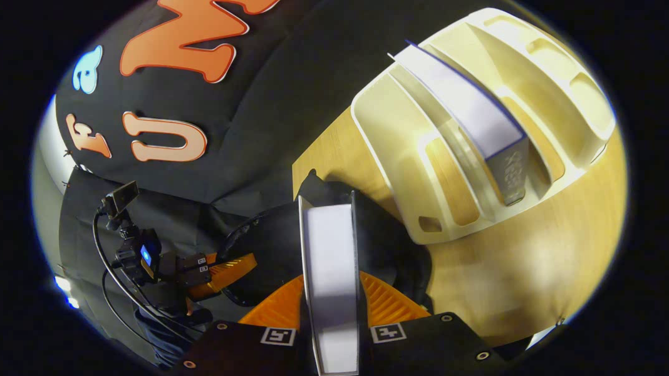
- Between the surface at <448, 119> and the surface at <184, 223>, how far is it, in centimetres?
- 96 centimeters
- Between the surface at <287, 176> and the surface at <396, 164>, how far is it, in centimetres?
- 67 centimeters
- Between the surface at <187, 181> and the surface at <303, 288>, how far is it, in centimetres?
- 81 centimeters
